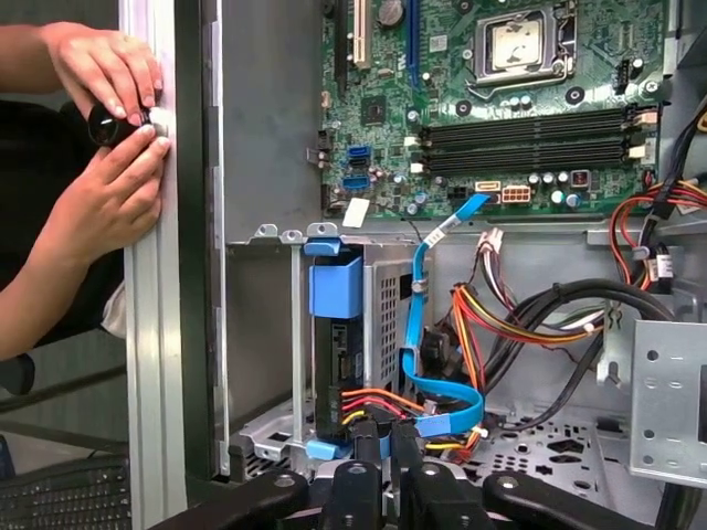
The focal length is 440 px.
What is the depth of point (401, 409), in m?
0.213
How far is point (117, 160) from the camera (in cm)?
43.6
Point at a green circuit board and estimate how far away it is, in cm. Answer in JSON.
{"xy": [479, 76], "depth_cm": 31.6}
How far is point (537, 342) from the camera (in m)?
0.260
